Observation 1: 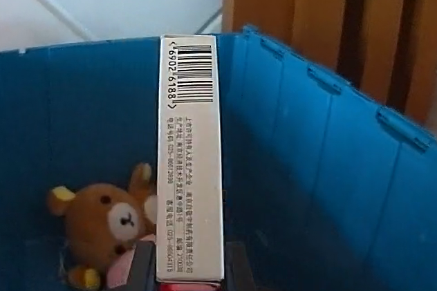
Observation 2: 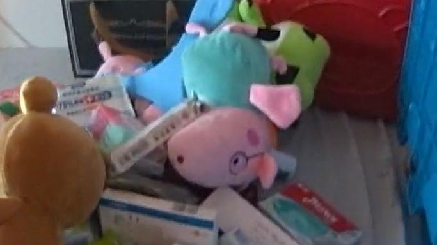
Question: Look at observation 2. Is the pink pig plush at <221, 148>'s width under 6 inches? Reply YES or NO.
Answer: YES.

